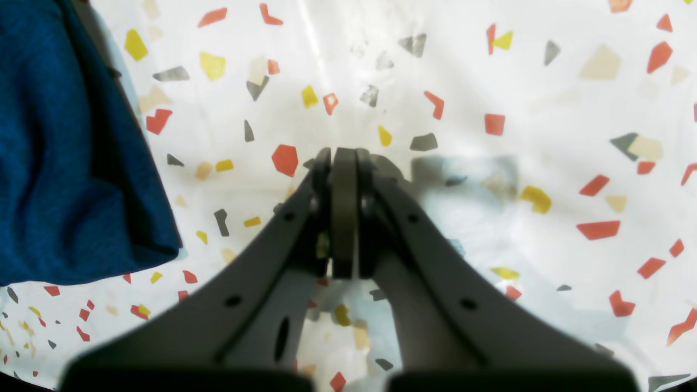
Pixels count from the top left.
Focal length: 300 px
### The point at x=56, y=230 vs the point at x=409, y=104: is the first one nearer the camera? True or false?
false

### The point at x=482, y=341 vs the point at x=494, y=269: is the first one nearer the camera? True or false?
true

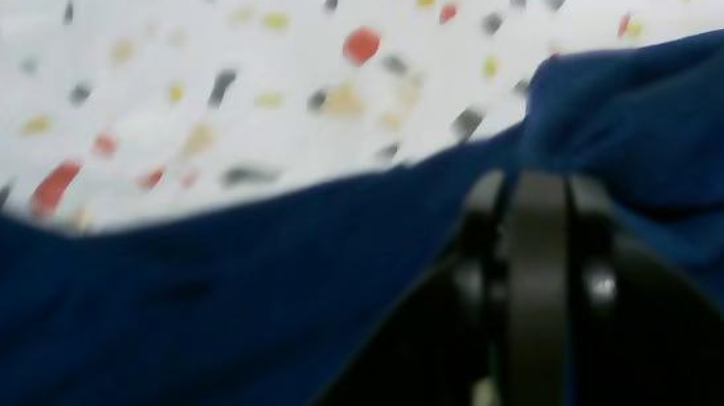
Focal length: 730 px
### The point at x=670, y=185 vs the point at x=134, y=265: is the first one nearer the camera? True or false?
true

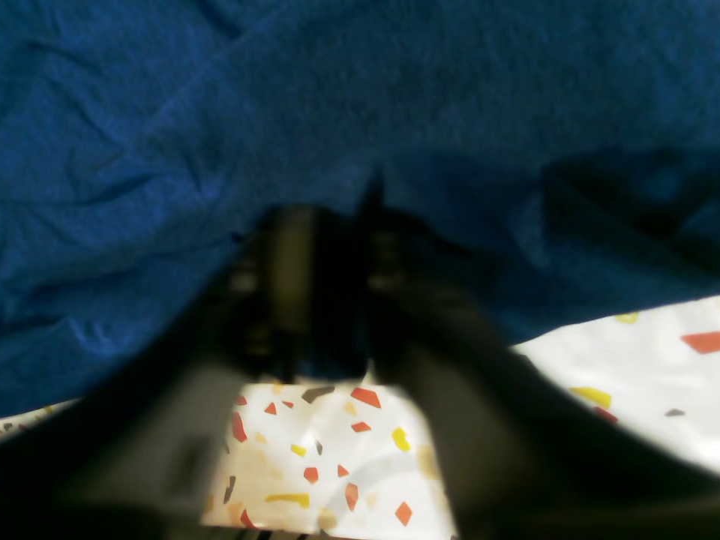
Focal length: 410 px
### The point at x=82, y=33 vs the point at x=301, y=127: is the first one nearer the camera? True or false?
false

